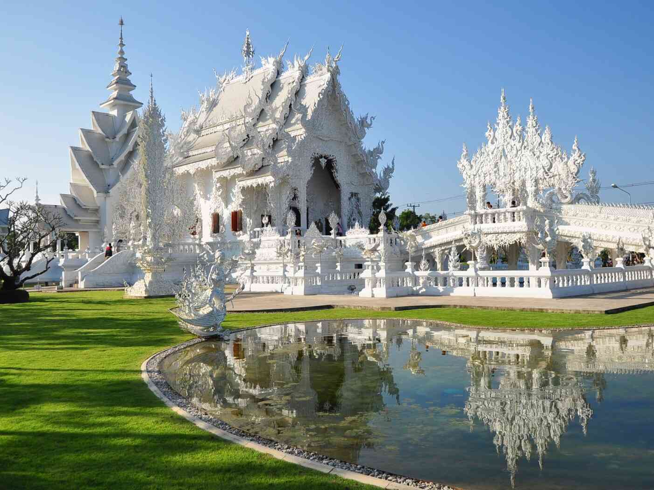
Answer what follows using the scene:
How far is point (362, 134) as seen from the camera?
27.3m

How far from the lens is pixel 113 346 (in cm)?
857

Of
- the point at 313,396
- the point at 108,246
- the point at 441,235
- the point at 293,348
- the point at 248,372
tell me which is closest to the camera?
the point at 313,396

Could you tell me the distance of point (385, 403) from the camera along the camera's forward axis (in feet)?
17.2

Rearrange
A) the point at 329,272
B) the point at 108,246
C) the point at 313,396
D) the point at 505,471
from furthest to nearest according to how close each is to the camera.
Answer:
the point at 108,246, the point at 329,272, the point at 313,396, the point at 505,471

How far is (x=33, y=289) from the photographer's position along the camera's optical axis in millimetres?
26062

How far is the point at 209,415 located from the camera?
493 cm

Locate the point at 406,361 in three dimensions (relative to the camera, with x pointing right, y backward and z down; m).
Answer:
(0.99, -7.17, 1.44)

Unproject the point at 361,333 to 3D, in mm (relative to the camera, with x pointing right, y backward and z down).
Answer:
(571, -9625, 1472)

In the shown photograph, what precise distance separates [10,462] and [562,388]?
4.60 metres

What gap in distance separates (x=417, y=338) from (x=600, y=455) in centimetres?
526

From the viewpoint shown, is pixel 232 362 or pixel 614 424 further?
pixel 232 362

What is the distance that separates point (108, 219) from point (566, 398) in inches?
1535

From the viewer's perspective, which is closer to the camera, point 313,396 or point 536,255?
point 313,396

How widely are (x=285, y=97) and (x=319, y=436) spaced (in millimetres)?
24911

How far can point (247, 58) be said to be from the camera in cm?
3521

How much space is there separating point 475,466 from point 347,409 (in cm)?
161

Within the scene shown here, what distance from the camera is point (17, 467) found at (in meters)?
3.77

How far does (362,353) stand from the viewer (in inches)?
308

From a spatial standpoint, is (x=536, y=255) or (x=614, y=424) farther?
(x=536, y=255)

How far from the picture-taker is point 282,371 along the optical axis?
672 centimetres

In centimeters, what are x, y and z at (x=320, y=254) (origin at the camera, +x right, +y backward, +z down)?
(-23, -2194, 34)

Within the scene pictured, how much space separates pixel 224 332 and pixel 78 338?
2.28 meters
